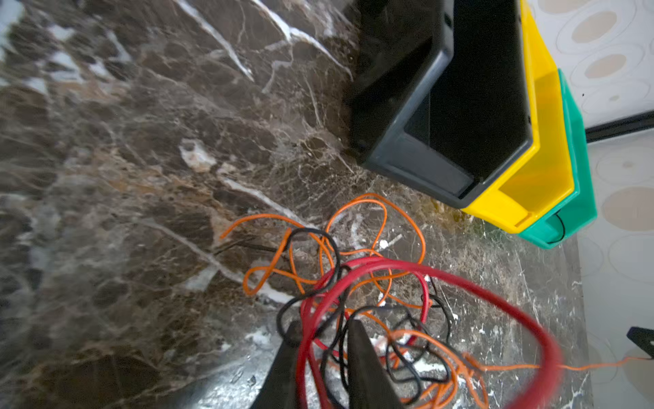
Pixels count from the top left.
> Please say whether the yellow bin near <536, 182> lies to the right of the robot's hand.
Yes
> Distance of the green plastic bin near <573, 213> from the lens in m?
0.307 meters
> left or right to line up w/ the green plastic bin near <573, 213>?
Right
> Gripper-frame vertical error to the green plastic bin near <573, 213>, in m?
Down: 0.060 meters
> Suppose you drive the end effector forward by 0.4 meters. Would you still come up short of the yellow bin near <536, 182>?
No
